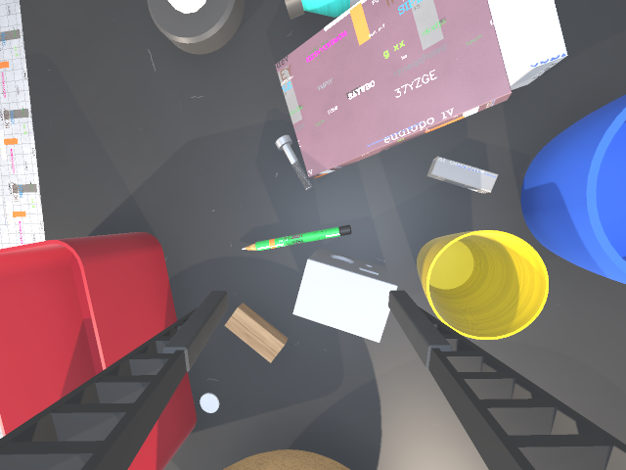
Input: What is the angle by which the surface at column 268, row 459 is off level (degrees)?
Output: 65 deg
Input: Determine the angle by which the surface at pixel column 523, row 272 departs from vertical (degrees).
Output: 7 deg
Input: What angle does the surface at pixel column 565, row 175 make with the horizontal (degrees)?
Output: 88 deg
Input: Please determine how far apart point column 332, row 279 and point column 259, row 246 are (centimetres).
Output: 9.5 centimeters
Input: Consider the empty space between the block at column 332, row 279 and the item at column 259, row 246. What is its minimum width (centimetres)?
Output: 0.8 centimeters
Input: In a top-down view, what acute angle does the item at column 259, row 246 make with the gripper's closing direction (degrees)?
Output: 11 deg
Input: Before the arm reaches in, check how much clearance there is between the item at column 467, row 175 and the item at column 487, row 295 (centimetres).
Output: 4.2 centimeters
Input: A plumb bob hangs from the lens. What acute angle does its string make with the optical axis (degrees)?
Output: 10 deg
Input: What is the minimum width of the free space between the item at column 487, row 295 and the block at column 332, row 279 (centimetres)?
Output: 1.8 centimeters
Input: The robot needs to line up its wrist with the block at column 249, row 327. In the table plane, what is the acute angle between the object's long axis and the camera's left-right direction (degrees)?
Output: 36 deg
